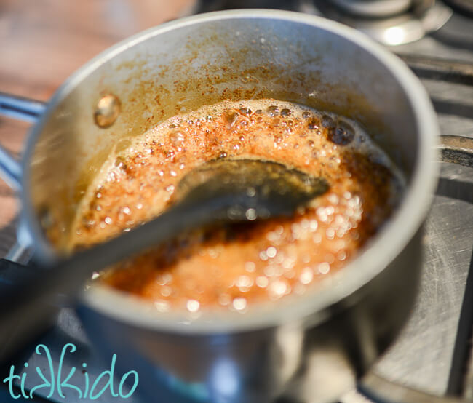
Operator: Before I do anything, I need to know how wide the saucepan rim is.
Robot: Close to 6.4 inches.
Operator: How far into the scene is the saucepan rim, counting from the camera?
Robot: I'd say 10.7 inches.
